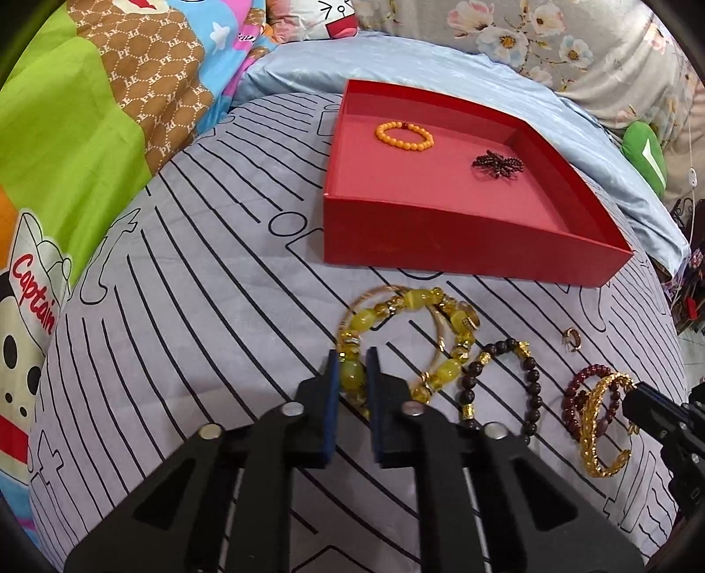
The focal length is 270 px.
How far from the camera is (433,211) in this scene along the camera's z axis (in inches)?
4.63

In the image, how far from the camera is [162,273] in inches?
5.74

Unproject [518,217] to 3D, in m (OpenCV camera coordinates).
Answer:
(0.149, -0.062, 0.204)

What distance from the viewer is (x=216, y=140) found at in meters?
0.241

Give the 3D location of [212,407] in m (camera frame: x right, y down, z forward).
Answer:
(-0.068, 0.059, 0.110)

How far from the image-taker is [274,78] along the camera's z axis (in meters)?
0.331

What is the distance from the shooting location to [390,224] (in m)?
0.127

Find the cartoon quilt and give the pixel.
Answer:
(39, 281)

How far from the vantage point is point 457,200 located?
0.669 ft

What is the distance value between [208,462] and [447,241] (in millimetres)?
139

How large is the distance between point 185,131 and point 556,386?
423mm

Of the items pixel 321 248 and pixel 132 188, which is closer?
pixel 321 248

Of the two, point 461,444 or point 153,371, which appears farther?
point 153,371

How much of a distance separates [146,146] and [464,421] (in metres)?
0.346

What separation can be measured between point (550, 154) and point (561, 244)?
0.190 meters

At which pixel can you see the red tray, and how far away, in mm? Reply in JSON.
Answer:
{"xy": [463, 247], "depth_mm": 139}

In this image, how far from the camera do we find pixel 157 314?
13.1 centimetres

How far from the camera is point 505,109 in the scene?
1.083ft

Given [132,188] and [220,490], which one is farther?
[132,188]
